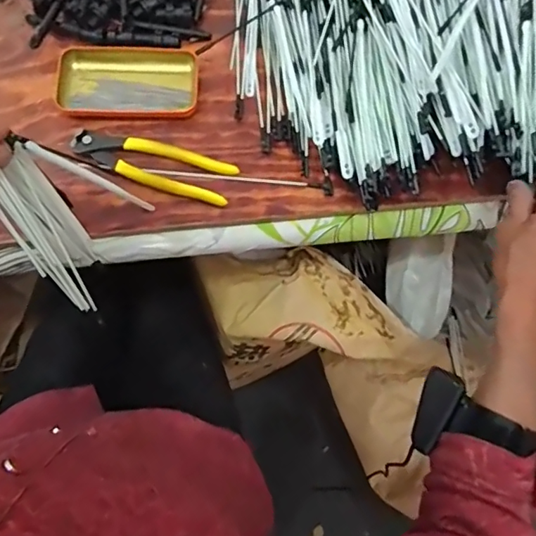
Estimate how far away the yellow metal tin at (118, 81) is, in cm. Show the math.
Edge pixels: (57, 81), (198, 81)
True size parallel to the image plane ≈ 14.9 cm
Apparent size = 198 - 57 = 141 px
Focal length ≈ 500 px
Depth = focal length · true size / apparent size = 500 · 14.9 / 141 = 52.8 cm
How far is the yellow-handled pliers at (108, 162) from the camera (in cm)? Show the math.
Edge pixels: (72, 150), (228, 201)
True size parallel to the image plane ≈ 16.5 cm
Apparent size = √((228 - 72)² + (201 - 150)²) = 164 px
Depth = focal length · true size / apparent size = 500 · 16.5 / 164 = 50.3 cm
